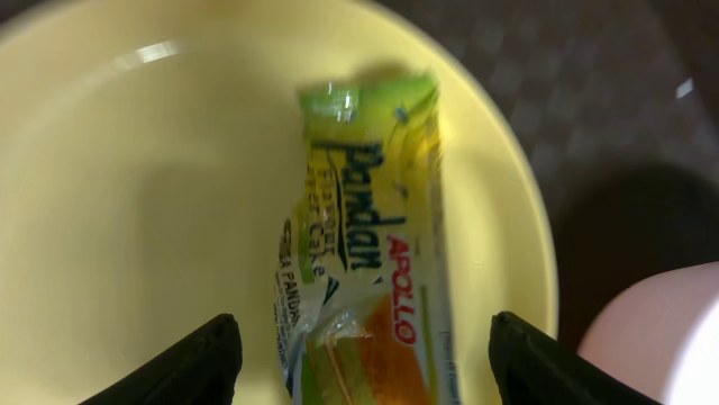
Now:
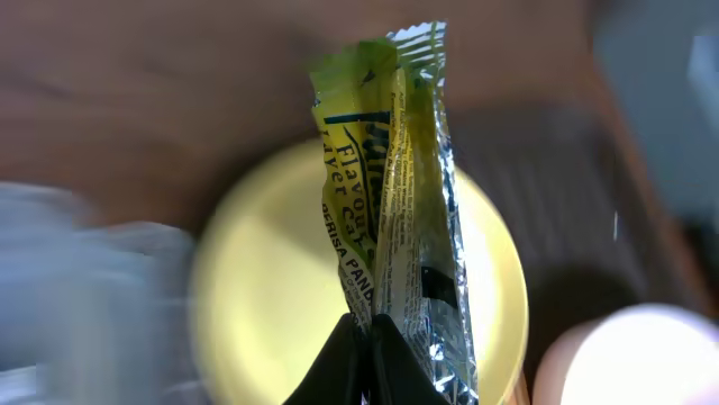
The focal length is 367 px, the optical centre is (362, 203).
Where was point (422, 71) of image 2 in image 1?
moved
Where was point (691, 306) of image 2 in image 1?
out of view
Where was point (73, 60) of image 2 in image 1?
out of view
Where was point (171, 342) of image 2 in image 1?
out of view
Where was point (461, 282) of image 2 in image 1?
moved
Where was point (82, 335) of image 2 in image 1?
out of view
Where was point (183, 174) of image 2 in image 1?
out of view
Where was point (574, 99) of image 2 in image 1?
out of view
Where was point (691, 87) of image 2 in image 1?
out of view
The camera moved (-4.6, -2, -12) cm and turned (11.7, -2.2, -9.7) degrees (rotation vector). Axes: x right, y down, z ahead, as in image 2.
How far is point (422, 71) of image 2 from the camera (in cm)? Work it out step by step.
Match in image 1: it moved, so can't triangulate
Estimated depth ≈ 9.5 cm
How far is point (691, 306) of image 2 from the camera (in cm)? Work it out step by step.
Match in image 1: out of view, so can't triangulate
Estimated depth ≈ 26.0 cm
